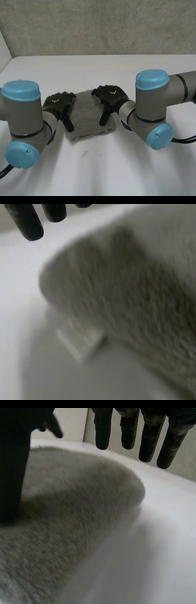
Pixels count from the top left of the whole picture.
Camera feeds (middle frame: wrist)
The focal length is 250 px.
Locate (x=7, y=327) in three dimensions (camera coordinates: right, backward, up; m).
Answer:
(-0.128, -0.381, -0.037)

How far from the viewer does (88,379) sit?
298mm

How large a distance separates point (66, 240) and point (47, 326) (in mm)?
232

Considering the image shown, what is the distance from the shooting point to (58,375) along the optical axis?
310 millimetres

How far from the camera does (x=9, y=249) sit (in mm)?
544

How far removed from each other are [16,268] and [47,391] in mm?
272

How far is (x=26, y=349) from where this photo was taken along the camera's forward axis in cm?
34.6

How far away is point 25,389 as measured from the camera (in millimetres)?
303

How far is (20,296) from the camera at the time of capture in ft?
1.411

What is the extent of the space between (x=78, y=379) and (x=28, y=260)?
11.28 inches

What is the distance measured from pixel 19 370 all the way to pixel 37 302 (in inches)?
4.83

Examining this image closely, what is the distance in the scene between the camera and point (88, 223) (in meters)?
0.574

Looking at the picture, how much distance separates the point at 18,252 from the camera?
0.535 metres

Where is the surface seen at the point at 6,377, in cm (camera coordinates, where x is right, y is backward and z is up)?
(-10.9, -32.0, -9.1)
